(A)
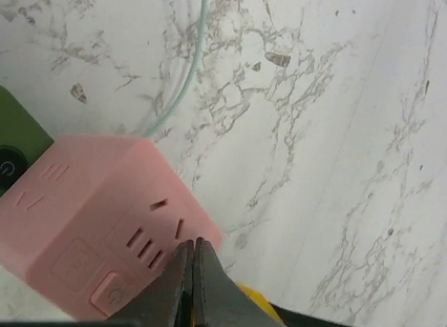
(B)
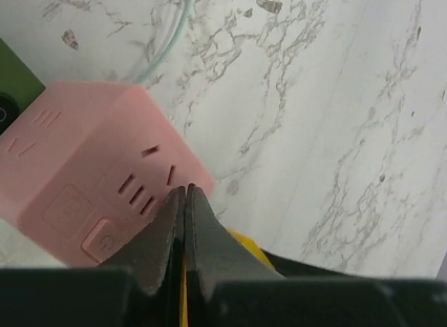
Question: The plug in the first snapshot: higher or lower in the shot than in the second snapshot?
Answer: Lower.

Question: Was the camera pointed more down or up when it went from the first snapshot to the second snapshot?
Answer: Down.

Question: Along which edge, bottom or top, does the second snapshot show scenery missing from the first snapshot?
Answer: Bottom.

